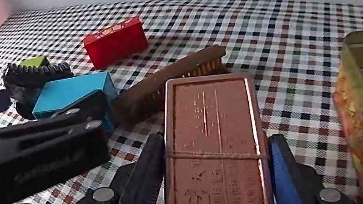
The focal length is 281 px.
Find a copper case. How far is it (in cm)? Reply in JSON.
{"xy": [216, 152], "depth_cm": 11.2}
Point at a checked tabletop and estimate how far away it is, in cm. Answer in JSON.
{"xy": [257, 38], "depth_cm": 28.3}
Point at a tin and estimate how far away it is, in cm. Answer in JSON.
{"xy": [361, 120], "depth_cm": 15.0}
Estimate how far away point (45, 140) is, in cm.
11.2
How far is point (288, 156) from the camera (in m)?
0.099
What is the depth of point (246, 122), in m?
0.121
